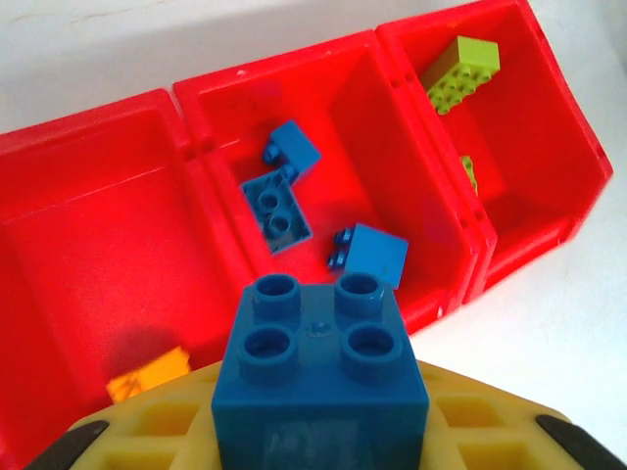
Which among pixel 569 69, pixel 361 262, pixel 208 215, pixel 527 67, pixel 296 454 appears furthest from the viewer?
pixel 569 69

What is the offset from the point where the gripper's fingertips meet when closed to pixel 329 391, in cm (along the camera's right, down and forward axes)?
(0.1, -1.1, -3.5)

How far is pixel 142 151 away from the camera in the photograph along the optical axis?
0.213m

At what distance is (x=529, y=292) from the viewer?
1.031 feet

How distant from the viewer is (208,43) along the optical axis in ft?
0.882

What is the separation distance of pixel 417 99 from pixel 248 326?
0.185m

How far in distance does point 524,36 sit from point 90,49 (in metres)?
0.288

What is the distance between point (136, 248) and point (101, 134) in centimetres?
7.9

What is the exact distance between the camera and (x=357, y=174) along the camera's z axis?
27.8 centimetres

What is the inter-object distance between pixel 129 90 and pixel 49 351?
16.4 centimetres

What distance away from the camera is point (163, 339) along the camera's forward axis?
230 mm

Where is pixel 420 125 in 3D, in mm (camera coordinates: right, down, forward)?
(60, -61, 217)

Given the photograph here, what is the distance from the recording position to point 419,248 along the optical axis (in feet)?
0.808

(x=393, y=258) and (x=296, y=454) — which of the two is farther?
(x=393, y=258)

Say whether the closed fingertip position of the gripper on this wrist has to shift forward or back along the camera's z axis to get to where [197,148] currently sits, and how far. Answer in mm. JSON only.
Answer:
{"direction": "forward", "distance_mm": 85}

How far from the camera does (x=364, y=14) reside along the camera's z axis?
1.018ft

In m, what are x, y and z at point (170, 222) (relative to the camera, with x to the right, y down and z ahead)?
(-0.090, -0.007, 0.241)

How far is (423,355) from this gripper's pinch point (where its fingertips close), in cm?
20.9

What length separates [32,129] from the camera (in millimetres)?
163

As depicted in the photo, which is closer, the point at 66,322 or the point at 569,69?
the point at 66,322

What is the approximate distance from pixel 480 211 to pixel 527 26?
141mm

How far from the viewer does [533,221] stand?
0.957 ft

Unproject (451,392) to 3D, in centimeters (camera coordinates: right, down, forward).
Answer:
(2.4, 2.8, 6.8)

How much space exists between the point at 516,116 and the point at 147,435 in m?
0.314

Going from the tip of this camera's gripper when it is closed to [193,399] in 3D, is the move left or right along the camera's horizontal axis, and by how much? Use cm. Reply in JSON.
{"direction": "left", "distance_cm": 2.3}

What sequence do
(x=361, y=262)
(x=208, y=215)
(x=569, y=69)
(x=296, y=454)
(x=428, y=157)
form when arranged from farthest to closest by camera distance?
1. (x=569, y=69)
2. (x=361, y=262)
3. (x=428, y=157)
4. (x=208, y=215)
5. (x=296, y=454)

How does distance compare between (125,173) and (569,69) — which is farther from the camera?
(569,69)
